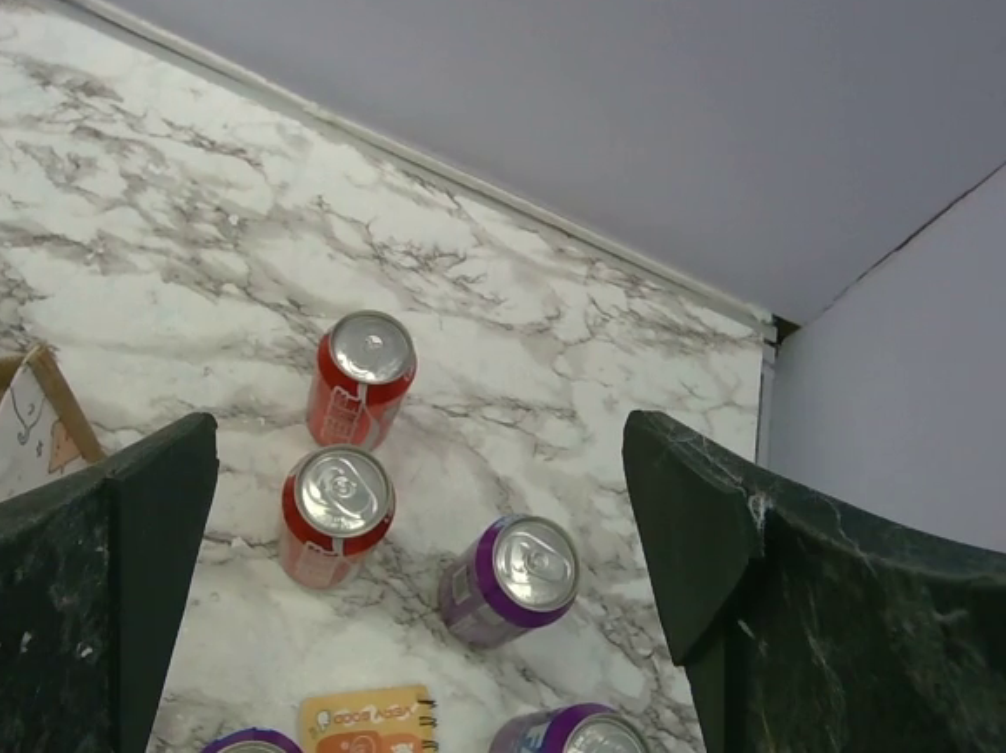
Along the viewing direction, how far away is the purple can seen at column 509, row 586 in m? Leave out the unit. 0.378
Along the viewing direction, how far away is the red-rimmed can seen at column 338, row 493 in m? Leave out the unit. 0.380
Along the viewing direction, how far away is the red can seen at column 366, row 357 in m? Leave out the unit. 0.429
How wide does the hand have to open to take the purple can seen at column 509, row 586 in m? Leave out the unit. 0.060
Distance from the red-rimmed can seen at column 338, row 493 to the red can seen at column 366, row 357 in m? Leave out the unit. 0.090
